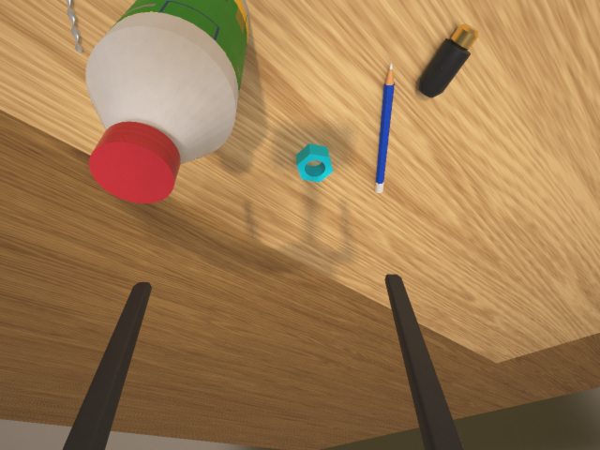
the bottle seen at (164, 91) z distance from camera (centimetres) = 13.6
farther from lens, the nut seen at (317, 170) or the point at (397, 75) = nut seen at (317, 170)
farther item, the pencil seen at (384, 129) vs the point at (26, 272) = point at (26, 272)
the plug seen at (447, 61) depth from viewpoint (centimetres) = 25.5
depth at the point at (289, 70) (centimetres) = 27.7
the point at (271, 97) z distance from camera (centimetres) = 29.3
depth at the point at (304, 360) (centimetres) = 243.0
